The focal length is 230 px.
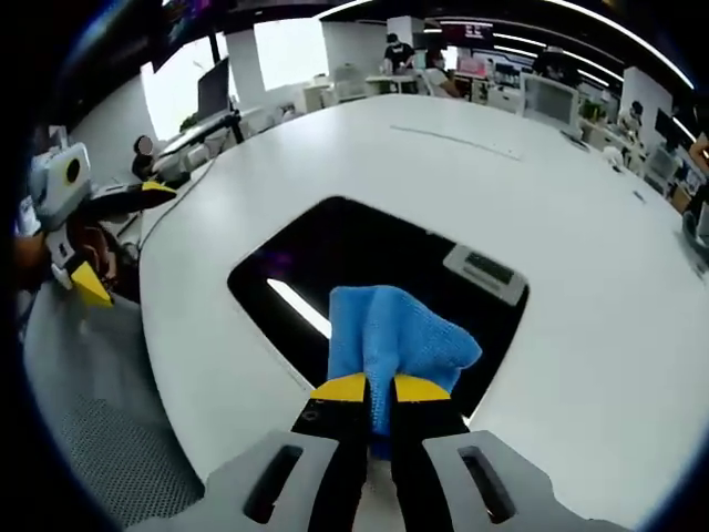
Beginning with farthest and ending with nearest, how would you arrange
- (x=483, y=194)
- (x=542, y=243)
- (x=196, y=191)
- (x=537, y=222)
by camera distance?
(x=196, y=191) > (x=483, y=194) > (x=537, y=222) > (x=542, y=243)

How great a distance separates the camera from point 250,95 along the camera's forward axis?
321.2 centimetres

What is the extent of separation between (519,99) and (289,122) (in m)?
2.349

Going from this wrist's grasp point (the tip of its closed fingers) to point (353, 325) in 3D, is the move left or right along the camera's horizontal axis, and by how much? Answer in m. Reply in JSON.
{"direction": "left", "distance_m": 0.020}

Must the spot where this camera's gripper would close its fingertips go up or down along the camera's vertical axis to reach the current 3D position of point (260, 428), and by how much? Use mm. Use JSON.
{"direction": "down", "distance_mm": 45}

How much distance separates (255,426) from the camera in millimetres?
114

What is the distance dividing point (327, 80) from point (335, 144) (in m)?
4.206

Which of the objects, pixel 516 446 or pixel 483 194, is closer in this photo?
pixel 516 446

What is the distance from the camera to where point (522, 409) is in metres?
0.104

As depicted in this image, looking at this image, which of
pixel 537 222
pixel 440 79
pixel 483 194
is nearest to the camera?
pixel 537 222

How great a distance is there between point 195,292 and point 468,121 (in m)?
0.691

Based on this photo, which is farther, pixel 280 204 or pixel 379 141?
pixel 379 141

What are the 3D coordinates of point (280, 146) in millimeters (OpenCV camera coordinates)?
(-207, -291, 463)

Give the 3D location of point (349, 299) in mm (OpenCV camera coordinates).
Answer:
(-12, 17, 141)

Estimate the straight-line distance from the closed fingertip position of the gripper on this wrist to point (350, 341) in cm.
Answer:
2.7

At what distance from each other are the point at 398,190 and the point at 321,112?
71.4 centimetres

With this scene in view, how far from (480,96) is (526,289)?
11.634 feet

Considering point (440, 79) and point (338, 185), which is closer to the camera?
point (338, 185)

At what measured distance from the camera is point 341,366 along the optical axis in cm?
12.3

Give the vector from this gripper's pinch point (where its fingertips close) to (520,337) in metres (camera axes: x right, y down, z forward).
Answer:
(0.095, -0.009, 0.008)

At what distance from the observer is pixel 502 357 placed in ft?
0.406

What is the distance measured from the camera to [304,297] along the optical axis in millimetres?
173

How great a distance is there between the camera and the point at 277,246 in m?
0.215

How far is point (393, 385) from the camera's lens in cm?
9.5

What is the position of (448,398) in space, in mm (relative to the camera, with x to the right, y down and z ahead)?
(31, 51, 80)

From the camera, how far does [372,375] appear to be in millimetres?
101

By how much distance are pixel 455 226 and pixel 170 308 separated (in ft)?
1.034
